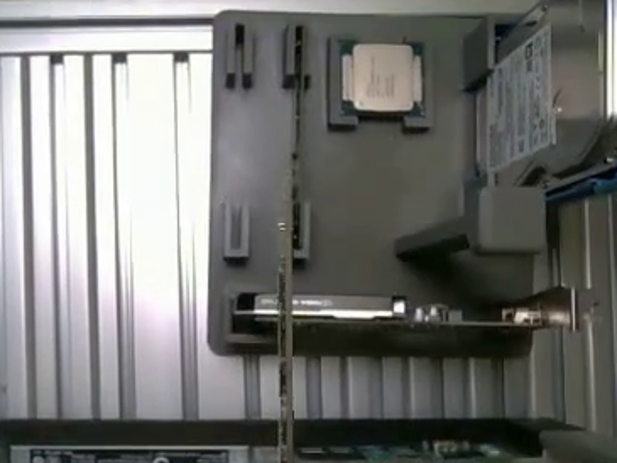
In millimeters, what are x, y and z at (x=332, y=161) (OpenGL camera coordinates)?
(14, 43, -429)

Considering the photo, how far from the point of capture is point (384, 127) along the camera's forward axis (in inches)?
17.18

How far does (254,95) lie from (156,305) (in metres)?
0.146

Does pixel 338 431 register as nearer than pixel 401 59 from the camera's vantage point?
Yes

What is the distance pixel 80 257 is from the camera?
1.340 ft

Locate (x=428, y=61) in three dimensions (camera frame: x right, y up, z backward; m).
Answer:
(0.074, 0.105, -0.435)

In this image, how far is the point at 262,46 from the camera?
431 millimetres

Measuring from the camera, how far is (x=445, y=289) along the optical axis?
0.428 metres

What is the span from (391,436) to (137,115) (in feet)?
0.843

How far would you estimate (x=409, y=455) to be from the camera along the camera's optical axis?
0.374 metres

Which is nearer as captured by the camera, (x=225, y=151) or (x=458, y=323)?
(x=458, y=323)

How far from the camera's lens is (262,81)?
0.429 metres

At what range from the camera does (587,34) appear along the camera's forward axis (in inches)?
12.64

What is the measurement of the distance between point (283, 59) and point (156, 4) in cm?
9.1

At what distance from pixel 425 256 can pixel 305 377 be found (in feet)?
0.348

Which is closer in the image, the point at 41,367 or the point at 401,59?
the point at 41,367

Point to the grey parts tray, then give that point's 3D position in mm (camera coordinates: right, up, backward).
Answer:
(257, 139), at (-32, 57, -424)

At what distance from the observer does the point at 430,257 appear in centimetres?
42.1
